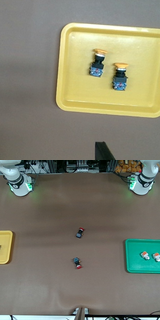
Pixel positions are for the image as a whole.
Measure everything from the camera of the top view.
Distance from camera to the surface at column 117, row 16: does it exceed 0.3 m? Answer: Yep
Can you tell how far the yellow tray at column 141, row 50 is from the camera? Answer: 0.643 m
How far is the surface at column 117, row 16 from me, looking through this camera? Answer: 0.613 m
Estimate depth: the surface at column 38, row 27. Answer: 0.593 m
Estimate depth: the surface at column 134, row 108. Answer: 0.668 m
